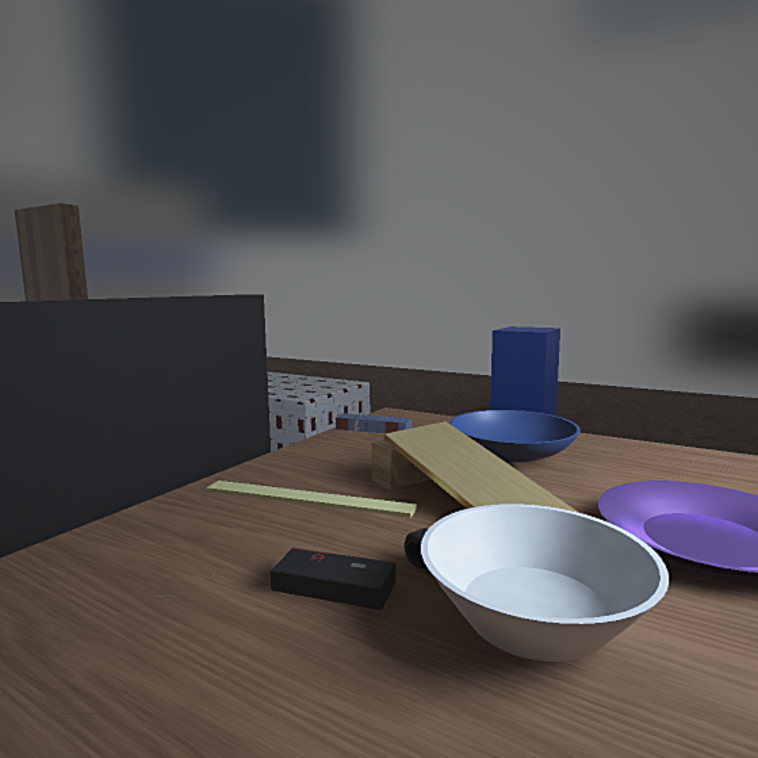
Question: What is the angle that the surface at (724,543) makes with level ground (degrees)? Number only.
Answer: 0

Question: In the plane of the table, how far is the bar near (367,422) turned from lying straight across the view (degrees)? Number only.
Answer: 19

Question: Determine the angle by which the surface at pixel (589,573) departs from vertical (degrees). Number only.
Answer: 35

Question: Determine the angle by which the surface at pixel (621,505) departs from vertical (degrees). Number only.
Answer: 64

